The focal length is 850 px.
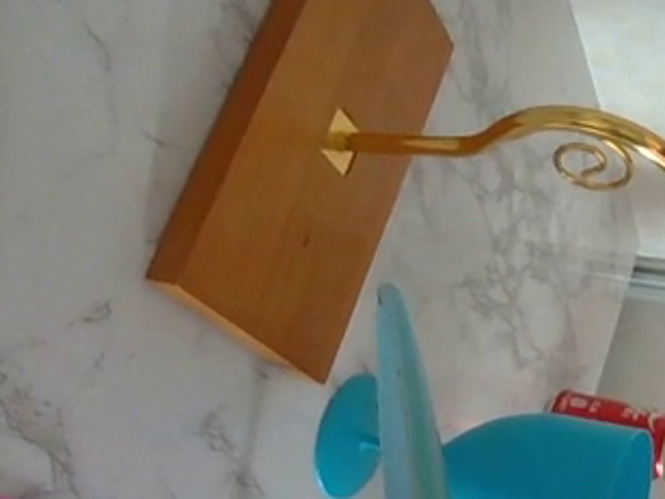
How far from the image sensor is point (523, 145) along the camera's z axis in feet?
2.106

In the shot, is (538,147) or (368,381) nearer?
(368,381)

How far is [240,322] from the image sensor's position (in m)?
0.371

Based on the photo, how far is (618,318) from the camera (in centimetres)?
98.6

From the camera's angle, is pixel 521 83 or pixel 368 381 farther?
pixel 521 83

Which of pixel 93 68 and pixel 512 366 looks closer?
pixel 93 68

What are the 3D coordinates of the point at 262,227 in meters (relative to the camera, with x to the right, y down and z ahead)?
(-0.029, -0.009, 0.376)

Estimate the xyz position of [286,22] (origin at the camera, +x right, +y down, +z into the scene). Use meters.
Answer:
(-0.019, -0.099, 0.383)

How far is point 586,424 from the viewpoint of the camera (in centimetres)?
40.7

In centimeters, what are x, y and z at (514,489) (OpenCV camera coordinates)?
(8.8, 11.6, 39.7)

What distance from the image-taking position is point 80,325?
0.329m

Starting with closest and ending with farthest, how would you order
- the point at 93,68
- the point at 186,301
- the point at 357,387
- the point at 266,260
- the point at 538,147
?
1. the point at 93,68
2. the point at 186,301
3. the point at 266,260
4. the point at 357,387
5. the point at 538,147

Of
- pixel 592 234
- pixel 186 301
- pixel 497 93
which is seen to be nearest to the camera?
pixel 186 301

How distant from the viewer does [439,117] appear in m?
0.532

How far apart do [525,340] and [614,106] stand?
0.798 feet

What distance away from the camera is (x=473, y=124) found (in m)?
0.569

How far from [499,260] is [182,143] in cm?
33.6

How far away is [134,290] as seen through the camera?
0.349 m

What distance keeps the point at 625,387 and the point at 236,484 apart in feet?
2.124

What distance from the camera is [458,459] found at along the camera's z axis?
0.429 m

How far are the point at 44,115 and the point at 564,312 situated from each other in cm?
57.1

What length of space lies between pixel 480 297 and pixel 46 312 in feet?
1.194

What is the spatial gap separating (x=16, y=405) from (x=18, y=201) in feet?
0.234
